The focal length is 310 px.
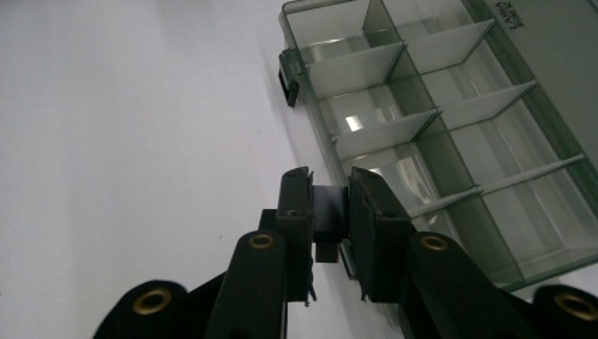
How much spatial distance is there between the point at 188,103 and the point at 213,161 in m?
0.05

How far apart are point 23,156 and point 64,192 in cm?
4.2

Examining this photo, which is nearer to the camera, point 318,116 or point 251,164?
point 318,116

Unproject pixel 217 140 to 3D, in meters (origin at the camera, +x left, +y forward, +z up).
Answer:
(0.055, 0.209, 0.020)

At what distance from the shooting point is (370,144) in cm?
19.0

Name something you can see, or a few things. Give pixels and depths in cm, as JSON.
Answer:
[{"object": "black latch", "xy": [329, 229], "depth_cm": 8.1}]

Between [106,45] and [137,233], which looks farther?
[106,45]

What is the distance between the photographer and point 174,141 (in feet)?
0.69

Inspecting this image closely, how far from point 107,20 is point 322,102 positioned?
185 millimetres

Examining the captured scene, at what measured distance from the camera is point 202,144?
20.8 centimetres

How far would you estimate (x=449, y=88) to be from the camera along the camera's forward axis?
0.22m

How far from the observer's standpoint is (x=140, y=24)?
24.2 cm

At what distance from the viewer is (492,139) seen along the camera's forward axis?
210 mm

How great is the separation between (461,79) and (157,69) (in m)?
0.23

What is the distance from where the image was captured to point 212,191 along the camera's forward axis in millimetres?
198

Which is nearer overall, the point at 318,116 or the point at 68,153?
the point at 318,116

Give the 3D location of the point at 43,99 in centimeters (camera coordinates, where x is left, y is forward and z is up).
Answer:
(18.4, 21.9, 5.0)

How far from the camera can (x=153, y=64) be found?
0.23m
